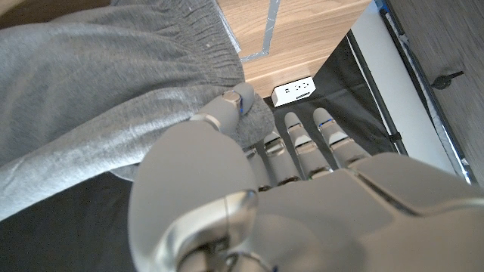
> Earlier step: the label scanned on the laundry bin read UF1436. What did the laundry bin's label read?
UF1436
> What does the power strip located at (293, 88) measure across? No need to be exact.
Edge to edge, the power strip located at (293, 88) spans 7 cm.
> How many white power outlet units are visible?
There is one white power outlet unit.
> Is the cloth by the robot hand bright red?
No, it's grey.
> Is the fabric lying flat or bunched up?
The fabric is bunched up and wrinkled.
